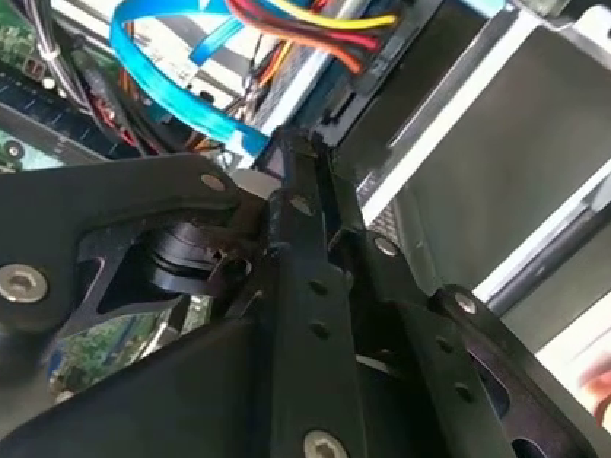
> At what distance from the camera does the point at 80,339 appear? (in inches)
15.9 inches
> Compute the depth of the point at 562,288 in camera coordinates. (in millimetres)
168 millimetres
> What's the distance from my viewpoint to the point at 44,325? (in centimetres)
6.6 centimetres
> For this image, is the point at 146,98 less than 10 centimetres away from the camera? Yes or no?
No
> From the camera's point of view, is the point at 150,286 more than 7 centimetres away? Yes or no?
Yes
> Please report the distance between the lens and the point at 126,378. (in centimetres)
6.9 centimetres
